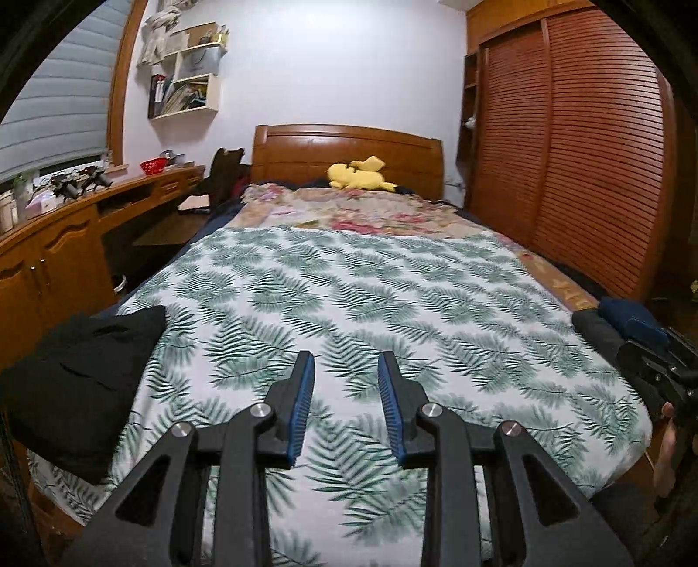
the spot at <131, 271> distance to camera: 109.9 cm
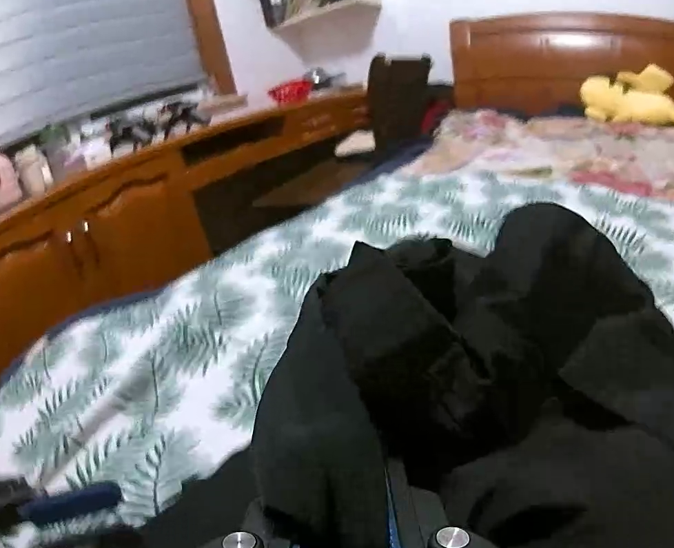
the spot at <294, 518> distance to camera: 7.8 cm
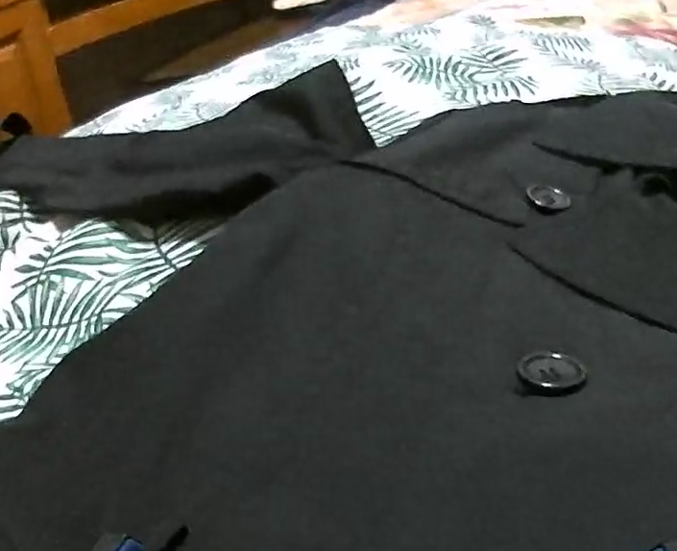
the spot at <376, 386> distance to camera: 18.7 cm
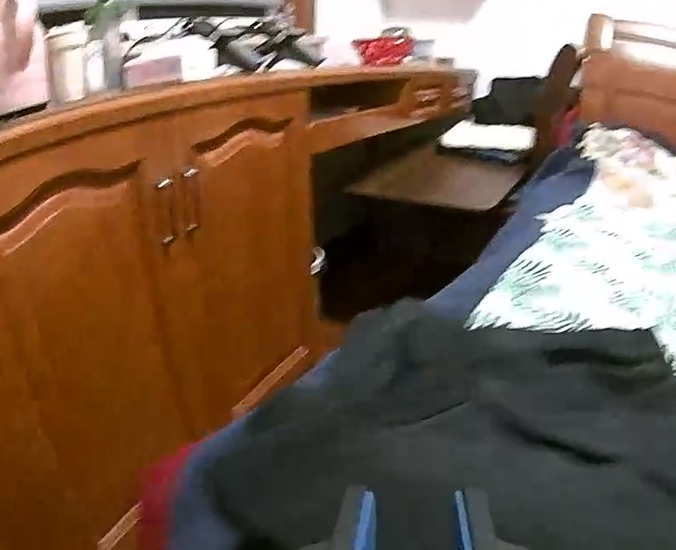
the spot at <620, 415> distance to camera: 27.9 cm
